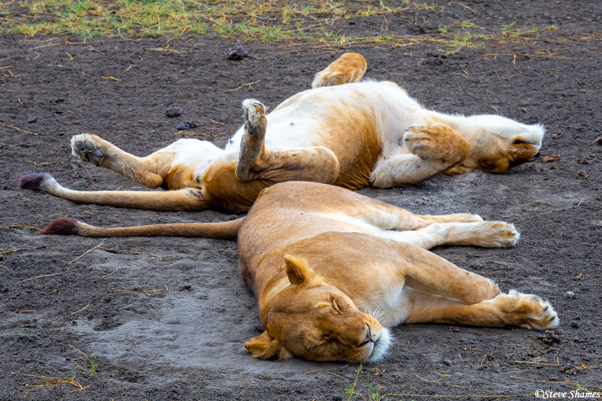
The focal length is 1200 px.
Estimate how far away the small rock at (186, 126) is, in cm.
1357.8
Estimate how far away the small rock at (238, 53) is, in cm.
1665.6
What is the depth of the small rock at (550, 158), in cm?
1176.6
